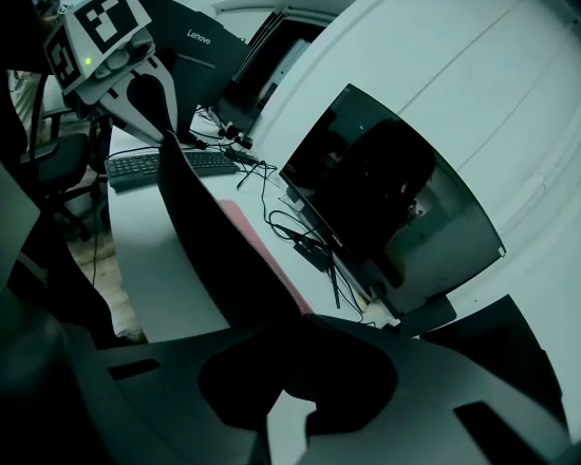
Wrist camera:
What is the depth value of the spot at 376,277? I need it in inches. 16.3 inches from the camera.
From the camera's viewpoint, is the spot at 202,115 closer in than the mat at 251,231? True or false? False
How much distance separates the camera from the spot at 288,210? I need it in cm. Around 62.7 centimeters.
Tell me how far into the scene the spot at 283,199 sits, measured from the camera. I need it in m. 0.665 meters.
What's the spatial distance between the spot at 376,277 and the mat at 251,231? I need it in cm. approx 38.4 centimeters
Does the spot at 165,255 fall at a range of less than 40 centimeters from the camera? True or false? True
